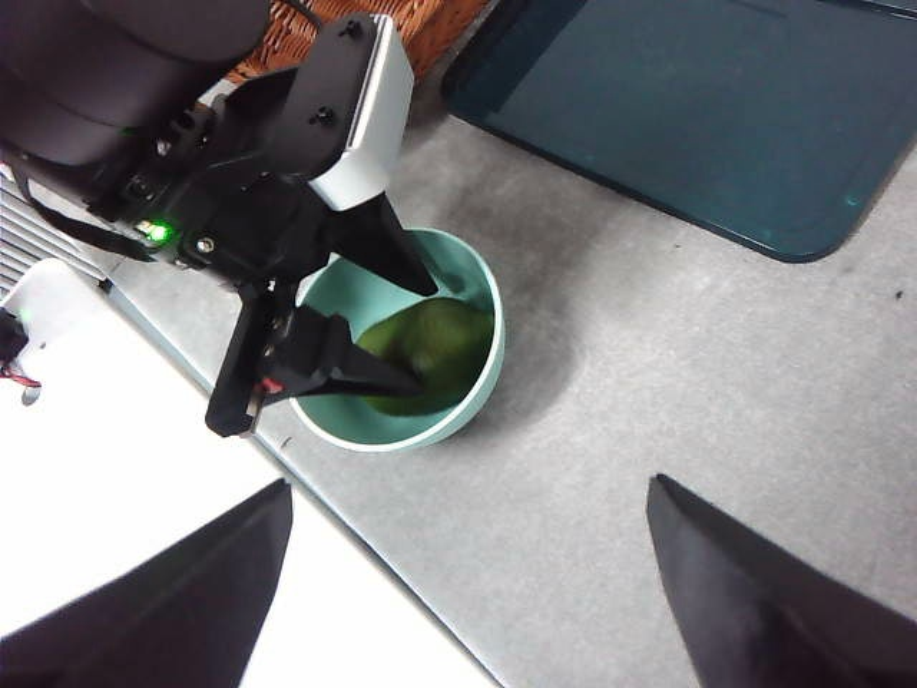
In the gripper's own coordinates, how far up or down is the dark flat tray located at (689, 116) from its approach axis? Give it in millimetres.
58 up
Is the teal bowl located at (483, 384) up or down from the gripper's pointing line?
down
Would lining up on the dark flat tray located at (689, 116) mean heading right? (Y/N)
Y
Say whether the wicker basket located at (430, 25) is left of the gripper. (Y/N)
Y
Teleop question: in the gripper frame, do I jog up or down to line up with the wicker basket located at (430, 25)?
up
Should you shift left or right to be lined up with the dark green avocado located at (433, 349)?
left
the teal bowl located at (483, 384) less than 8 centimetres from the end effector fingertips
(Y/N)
N
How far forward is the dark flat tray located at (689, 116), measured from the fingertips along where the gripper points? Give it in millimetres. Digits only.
284
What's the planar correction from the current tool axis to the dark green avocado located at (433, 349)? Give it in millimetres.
18 left, then 44 down
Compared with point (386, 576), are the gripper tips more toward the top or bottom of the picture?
top
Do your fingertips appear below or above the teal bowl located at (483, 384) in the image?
below
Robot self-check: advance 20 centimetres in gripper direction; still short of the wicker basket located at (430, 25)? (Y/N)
Y
